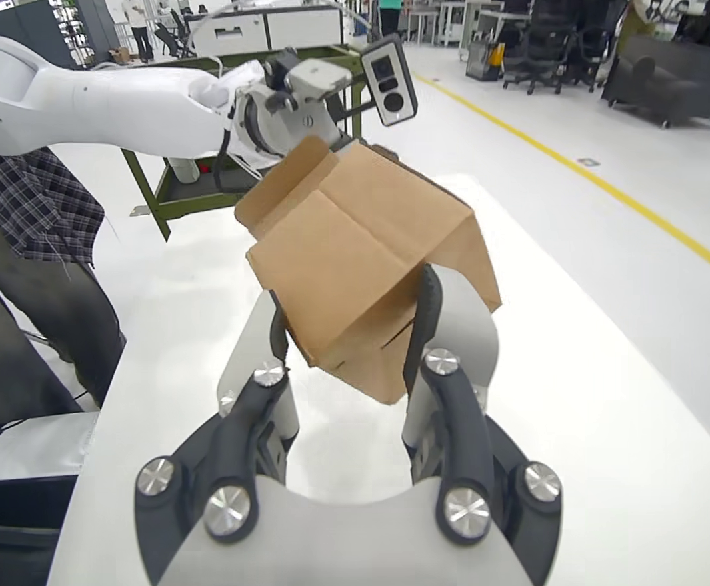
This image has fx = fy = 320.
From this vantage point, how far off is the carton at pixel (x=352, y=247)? Approx. 12.4 centimetres.
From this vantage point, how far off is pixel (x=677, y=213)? Approx. 184.7 centimetres.
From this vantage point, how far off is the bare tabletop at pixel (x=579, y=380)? Approx. 32.3 centimetres.
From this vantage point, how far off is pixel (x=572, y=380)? Approx. 32.4 centimetres.
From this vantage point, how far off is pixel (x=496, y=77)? Approx. 420.2 centimetres.
